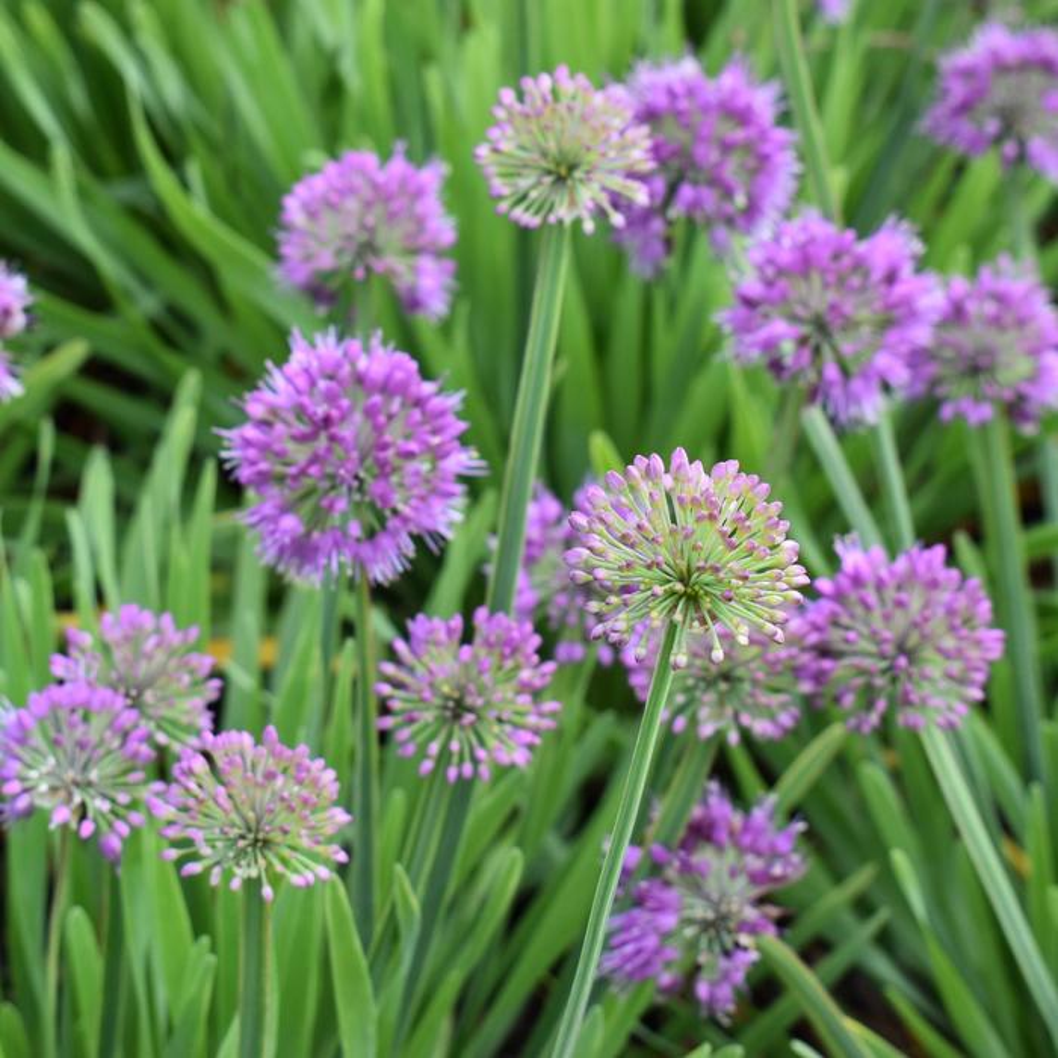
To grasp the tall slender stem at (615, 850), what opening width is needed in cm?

0.4cm

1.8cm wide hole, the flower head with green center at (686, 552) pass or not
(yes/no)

no

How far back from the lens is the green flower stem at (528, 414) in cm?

55.7cm

